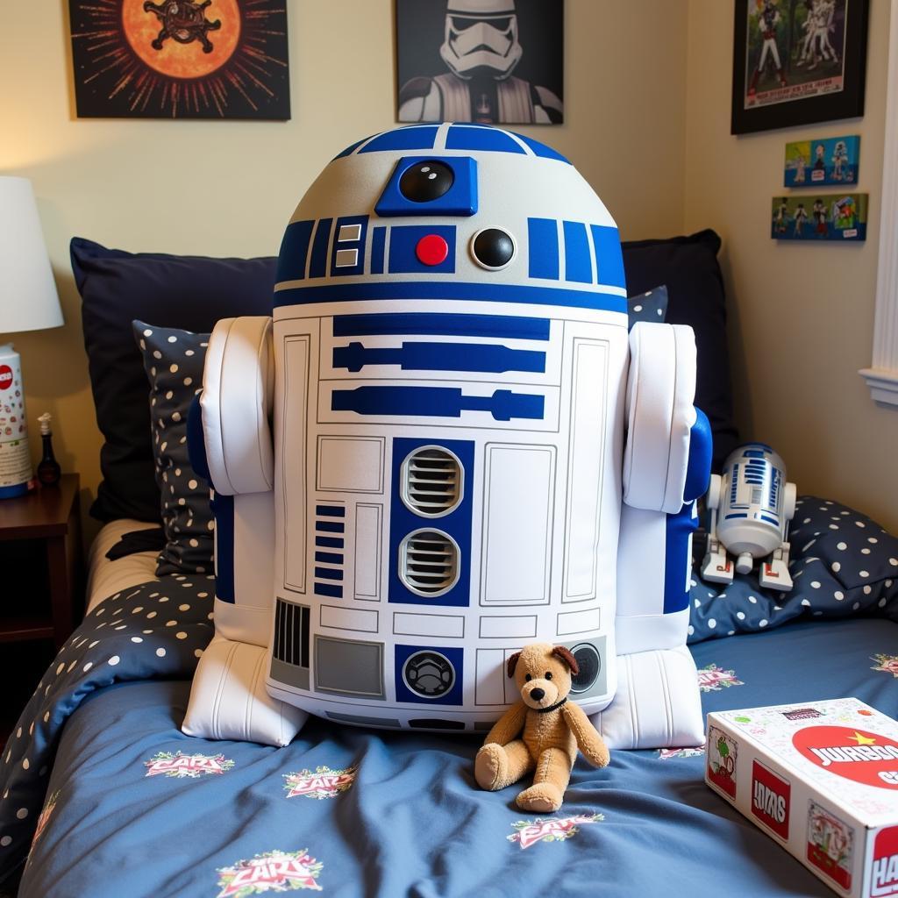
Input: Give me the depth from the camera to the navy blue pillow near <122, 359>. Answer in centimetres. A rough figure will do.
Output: 278
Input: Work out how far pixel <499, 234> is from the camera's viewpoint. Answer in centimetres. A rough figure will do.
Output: 195
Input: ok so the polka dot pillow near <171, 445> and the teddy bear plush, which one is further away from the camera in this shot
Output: polka dot pillow
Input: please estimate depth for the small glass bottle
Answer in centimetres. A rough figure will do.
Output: 291
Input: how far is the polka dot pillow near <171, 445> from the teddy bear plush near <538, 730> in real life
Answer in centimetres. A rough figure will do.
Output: 92
